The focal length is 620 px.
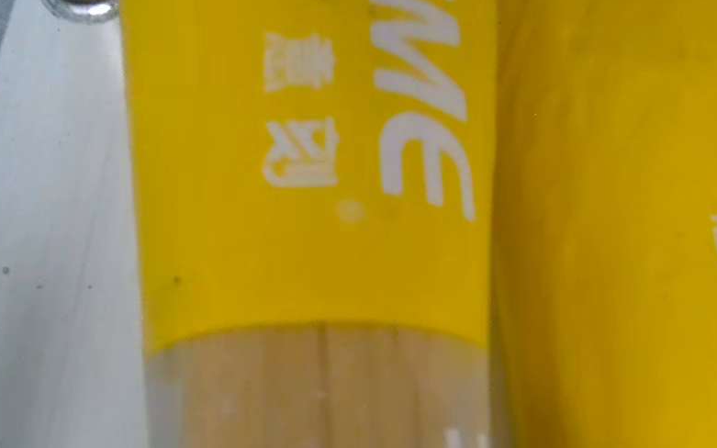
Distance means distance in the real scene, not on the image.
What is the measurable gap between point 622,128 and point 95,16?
0.130 meters

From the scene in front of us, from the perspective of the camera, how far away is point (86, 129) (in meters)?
0.154

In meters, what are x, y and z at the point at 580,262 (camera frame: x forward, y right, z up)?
(0.113, 0.039, -0.007)

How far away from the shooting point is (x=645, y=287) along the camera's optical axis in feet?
0.348

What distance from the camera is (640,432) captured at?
0.096 meters

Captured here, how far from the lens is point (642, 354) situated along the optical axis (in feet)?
0.333

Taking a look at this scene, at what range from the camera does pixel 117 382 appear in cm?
12.4

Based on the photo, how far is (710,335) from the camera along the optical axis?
0.100 meters

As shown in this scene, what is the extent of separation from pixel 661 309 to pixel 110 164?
12.1 cm

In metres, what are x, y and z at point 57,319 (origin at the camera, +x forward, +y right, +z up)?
(0.131, -0.067, -0.020)

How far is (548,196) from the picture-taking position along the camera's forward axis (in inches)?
4.78

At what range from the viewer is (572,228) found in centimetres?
11.6

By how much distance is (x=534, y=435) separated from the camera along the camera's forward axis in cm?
10.7

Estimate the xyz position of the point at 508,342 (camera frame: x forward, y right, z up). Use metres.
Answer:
(0.119, 0.028, -0.022)
